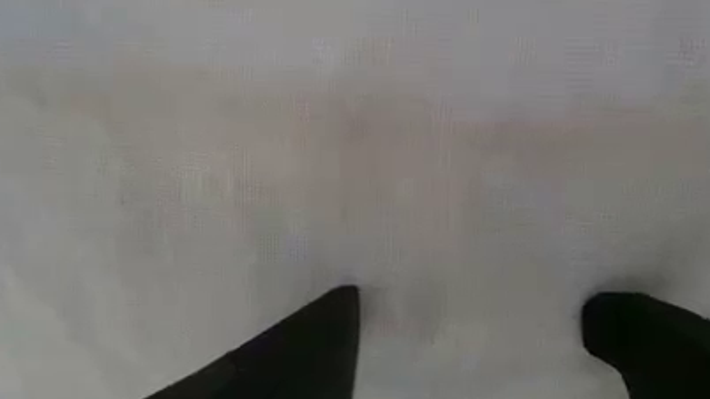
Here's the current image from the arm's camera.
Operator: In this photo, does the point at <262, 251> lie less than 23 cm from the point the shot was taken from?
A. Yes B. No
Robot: A
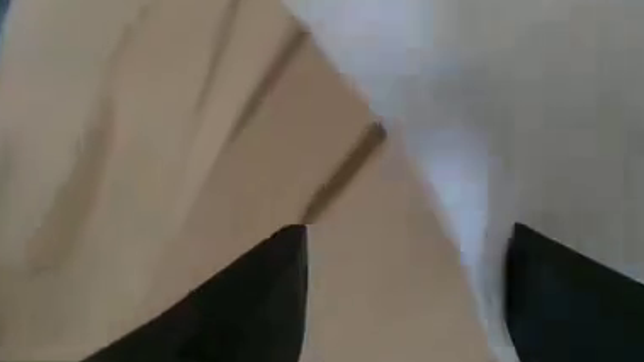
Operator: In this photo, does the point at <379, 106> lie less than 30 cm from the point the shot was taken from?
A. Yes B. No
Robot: A
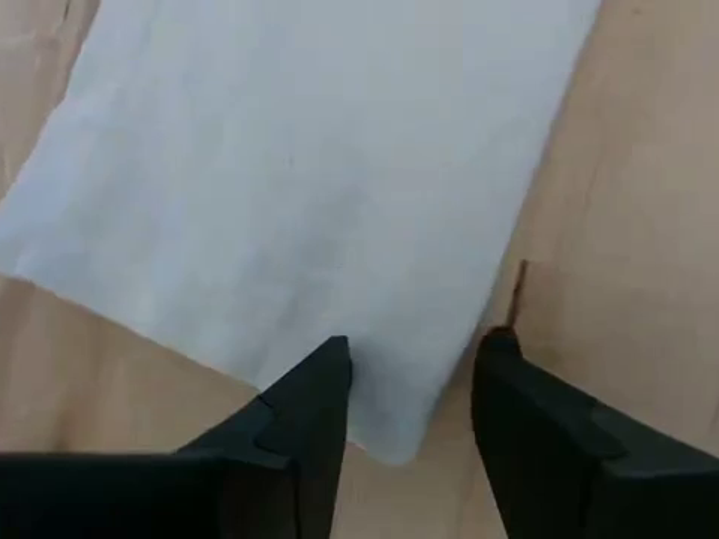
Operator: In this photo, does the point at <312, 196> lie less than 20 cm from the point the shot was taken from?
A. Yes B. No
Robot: A
